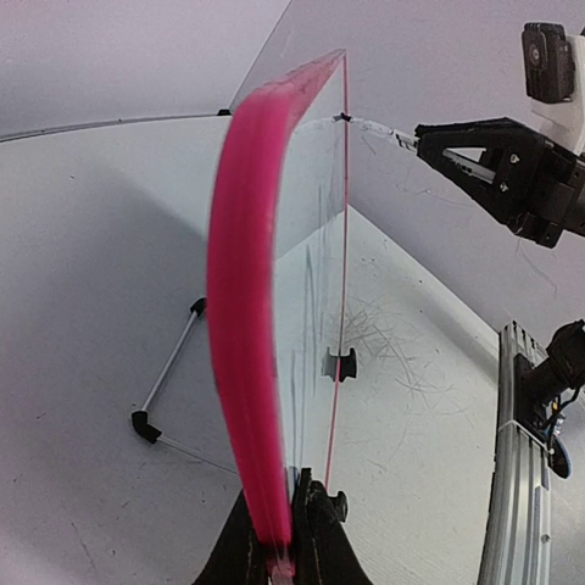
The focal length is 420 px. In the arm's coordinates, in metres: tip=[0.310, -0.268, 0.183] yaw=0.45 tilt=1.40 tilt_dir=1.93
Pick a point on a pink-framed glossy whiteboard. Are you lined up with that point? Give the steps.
Pink-framed glossy whiteboard: pixel (249, 271)
Where the gripper would land if lowered straight down: below the picture
Offset right in the picture ~ -0.037 m
Offset up in the picture ~ -0.011 m, after correcting for the viewing angle (in raw pixels, the point is above the landing spot)
Picture right, in the arm's axes = (cos(yaw), sin(yaw)) = (cos(0.45), sin(0.45)) = (0.900, 0.435)
Picture up, in the arm's axes = (-sin(yaw), cos(yaw)) = (-0.435, 0.900)
Move = offset right * picture right + offset up * picture up = -0.037 * (0.900, 0.435) + (-0.011) * (-0.435, 0.900) = (-0.029, -0.026) m
Target = tip + move = (0.310, -0.268) + (-0.029, -0.026) = (0.281, -0.294) m
Length of the move = sqrt((-0.029)**2 + (-0.026)**2) = 0.039 m
Lined up (within 0.02 m)? 0.039 >= 0.02, so no
